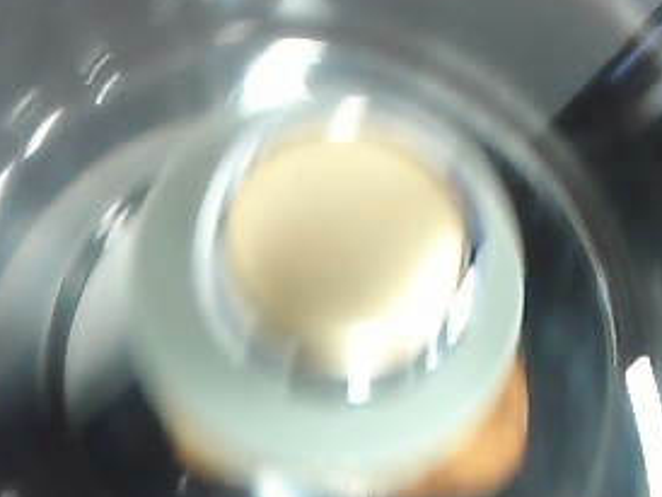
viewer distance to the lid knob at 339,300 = 17.1cm
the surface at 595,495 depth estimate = 29.4cm
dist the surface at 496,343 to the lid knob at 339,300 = 3.6cm
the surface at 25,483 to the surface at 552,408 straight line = 15.1cm
